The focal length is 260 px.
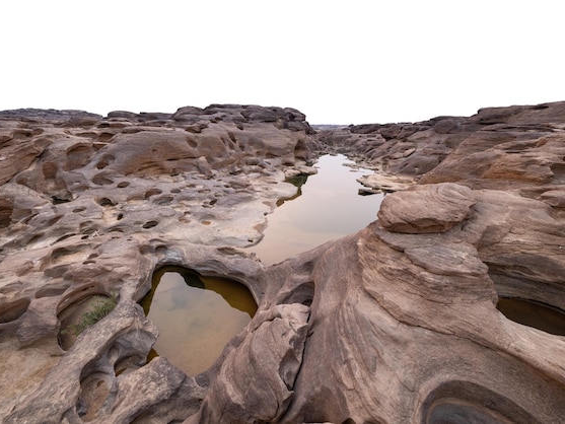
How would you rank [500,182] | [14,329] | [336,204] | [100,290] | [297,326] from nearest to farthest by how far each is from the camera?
[297,326] < [14,329] < [100,290] < [500,182] < [336,204]

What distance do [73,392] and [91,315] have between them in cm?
199

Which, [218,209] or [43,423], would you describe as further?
[218,209]

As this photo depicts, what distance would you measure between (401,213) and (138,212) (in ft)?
35.3

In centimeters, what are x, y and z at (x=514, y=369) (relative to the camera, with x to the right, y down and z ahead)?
(298, 202, 333)

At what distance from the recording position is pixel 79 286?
6.55 meters

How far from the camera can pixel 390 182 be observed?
2188 centimetres

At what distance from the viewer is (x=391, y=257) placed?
492cm

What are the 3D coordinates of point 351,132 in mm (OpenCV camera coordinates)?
(18515, -21371, 69726)

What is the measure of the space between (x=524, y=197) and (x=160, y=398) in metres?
9.63

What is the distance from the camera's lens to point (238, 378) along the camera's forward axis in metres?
3.92

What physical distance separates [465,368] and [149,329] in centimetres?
606

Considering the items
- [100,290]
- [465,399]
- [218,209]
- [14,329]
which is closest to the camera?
[465,399]

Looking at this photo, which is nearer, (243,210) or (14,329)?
(14,329)

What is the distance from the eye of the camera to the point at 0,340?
5348 mm

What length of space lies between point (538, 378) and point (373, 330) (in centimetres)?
194

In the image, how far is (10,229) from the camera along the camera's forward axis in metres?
9.81

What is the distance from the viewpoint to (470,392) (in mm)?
3366

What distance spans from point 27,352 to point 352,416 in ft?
20.5

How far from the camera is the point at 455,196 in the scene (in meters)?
5.92

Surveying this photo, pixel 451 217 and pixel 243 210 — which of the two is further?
pixel 243 210

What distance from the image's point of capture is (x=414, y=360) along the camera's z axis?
356cm

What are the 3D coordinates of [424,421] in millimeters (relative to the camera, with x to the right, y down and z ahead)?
(1702, 2511, 3115)
